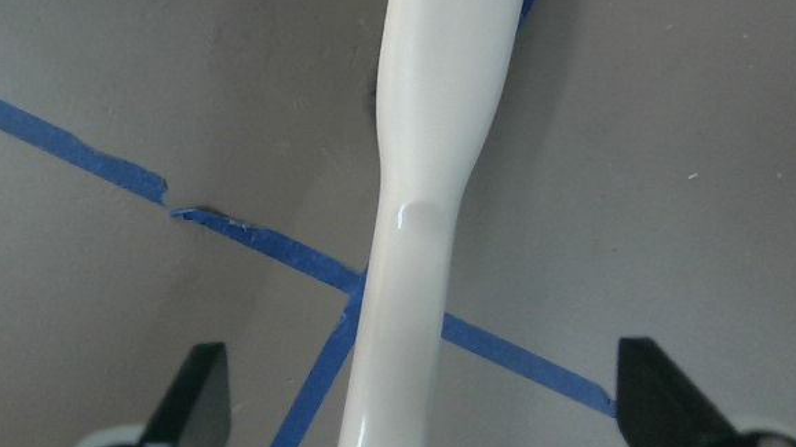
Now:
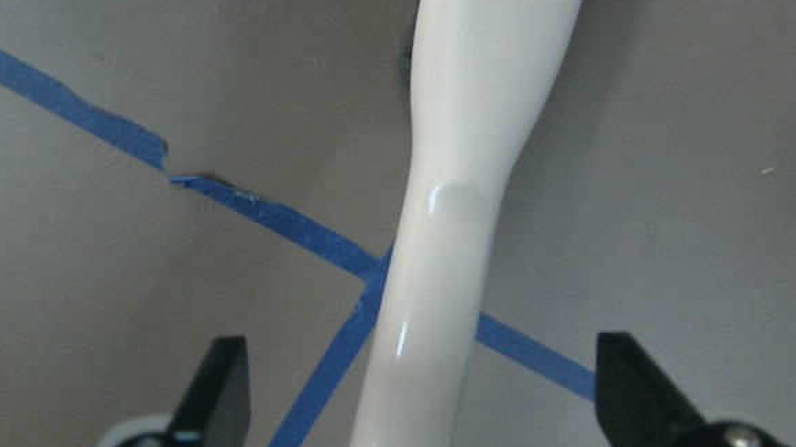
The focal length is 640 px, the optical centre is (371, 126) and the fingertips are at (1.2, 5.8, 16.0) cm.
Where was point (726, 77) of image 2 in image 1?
[650, 97]
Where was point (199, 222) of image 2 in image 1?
[197, 249]
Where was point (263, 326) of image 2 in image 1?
[259, 341]
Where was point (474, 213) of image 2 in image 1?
[435, 227]
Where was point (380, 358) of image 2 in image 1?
[361, 360]
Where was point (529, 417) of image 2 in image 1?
[501, 408]
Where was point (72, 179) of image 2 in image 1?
[82, 217]
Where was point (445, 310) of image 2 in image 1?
[414, 312]
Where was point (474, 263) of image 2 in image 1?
[438, 270]
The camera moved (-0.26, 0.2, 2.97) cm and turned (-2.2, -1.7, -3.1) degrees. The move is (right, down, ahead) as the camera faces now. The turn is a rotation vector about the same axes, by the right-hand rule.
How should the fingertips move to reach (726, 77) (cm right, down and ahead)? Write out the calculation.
Match in image 1: (650, 97)
Lens distortion: small
Without the rotation = (650, 97) rotated by (2.2, 1.7, 3.1) degrees = (675, 88)
Shift in x = 675 - 726 = -51 px
Pixels from centre = 675 - 371 = 304 px
Depth = (focal length * move right - pixels from centre * move ahead) / shift = (640 * (-0.26) - 304 * 2.97) / (-51) = (-166.4 - 902.88) / (-51) = -1069.28 / (-51) = 21.0 cm
Right of the camera = (x - centre x) * depth / focal length = (726 - 371) * 21.0 / 640 = 11.6 cm
Down from the camera = (y - centre y) * depth / focal length = (77 - 126) * 21.0 / 640 = -1.6 cm
From the fingertips = (right, down, depth) - fingertips = (11.6, -1.6, 21.0) - (1.2, 5.8, 16.0) = (10.4, -7.4, 5.0) cm
Between the fingers? no
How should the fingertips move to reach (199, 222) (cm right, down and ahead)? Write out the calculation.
Match in image 1: (197, 249)
Lens distortion: small
Without the rotation = (197, 249) rotated by (2.2, 1.7, 3.1) degrees = (213, 214)
Shift in x = 213 - 199 = 14 px
Pixels from centre = 213 - 371 = -158 px
Depth = (focal length * move right - pixels from centre * move ahead) / shift = (640 * (-0.26) - (-158) * 2.97) / 14 = (-166.4 - (-469.26)) / 14 = 302.86 / 14 = 21.6 cm
Right of the camera = (x - centre x) * depth / focal length = (199 - 371) * 21.6 / 640 = -5.8 cm
Down from the camera = (y - centre y) * depth / focal length = (222 - 126) * 21.6 / 640 = 3.2 cm
From the fingertips = (right, down, depth) - fingertips = (-5.8, 3.2, 21.6) - (1.2, 5.8, 16.0) = (-7.0, -2.6, 5.6) cm
Between the fingers? no
